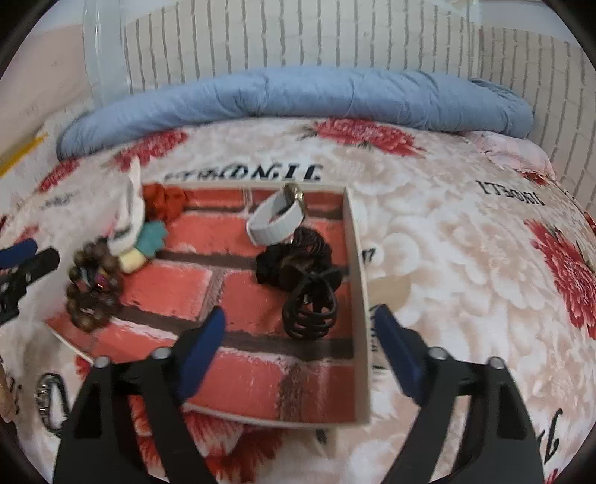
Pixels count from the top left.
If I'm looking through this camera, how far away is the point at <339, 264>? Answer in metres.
That's 0.212 m.

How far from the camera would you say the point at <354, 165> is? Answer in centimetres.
The depth is 34.5 cm.

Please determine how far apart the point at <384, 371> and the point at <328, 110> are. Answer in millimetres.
Close to 620 mm.

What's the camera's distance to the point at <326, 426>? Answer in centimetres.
9.1 cm from the camera.

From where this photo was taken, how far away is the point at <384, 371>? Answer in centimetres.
Roughly 14.0 cm from the viewpoint.

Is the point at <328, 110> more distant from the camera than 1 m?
no

